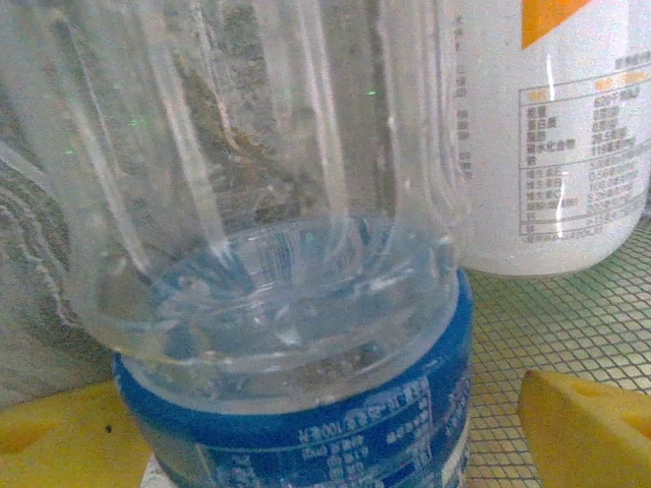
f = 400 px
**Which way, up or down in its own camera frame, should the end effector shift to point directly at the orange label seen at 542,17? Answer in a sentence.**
Head up to aim at the orange label seen at 542,17.

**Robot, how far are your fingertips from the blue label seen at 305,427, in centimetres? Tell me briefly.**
About 4.2 centimetres straight-line.

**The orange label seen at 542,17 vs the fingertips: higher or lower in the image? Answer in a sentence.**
The orange label seen at 542,17 is higher in the image.

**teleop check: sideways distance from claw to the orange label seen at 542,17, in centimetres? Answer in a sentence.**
It's 4.2 centimetres to the right.

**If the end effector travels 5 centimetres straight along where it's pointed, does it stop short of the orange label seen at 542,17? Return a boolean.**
false

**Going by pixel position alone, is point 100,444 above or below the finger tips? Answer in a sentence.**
Point 100,444 appears below the finger tips in the photo.

